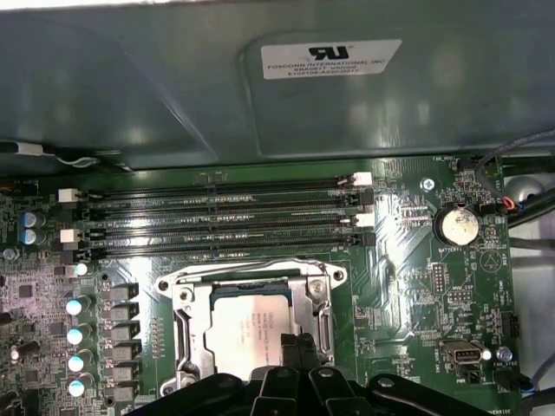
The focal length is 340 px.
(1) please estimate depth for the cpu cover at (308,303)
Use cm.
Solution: About 17.8 cm
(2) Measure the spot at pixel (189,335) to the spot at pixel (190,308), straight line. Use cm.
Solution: About 1.4 cm
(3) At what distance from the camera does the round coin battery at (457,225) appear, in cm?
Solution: About 18.2 cm
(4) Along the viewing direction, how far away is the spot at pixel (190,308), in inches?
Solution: About 7.1 in
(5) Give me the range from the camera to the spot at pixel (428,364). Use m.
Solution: About 0.184 m
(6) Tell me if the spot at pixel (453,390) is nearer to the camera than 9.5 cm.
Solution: No
